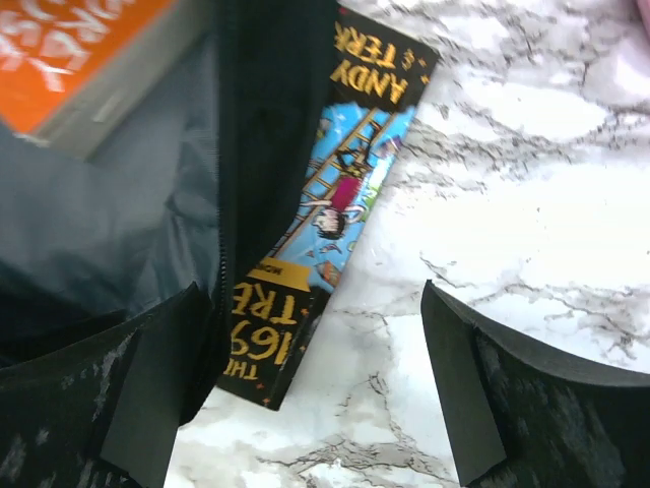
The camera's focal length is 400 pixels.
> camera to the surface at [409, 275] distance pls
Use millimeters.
Somewhere near 216 mm.
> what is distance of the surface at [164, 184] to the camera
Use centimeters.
That's 19.1 cm.
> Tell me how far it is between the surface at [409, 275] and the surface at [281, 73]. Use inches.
Approximately 4.7 in.
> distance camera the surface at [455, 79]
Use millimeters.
Its depth is about 209 mm.
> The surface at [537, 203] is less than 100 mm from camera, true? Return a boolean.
false
